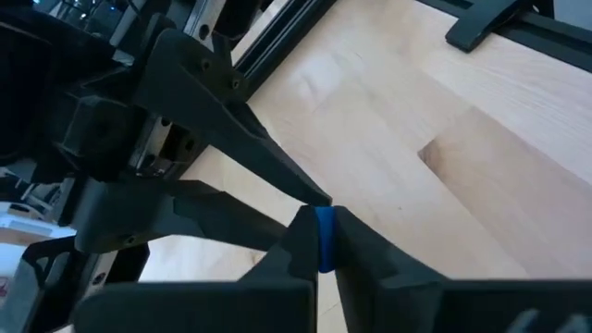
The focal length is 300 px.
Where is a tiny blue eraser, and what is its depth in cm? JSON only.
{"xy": [326, 212], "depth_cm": 10.0}
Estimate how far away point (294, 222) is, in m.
0.09
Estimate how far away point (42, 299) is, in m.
0.11
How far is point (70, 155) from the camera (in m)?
0.11
